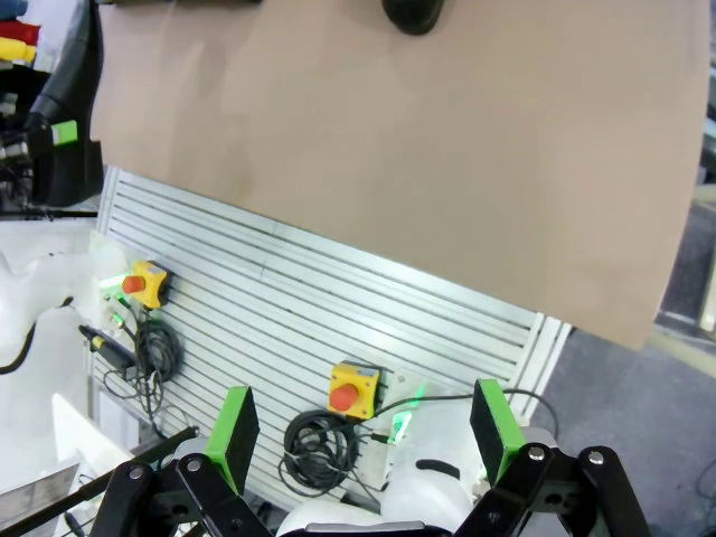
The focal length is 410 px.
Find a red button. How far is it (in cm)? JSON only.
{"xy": [344, 396], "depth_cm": 61.0}
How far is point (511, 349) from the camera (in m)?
0.61
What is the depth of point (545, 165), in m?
0.44
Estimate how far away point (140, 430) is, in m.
1.24
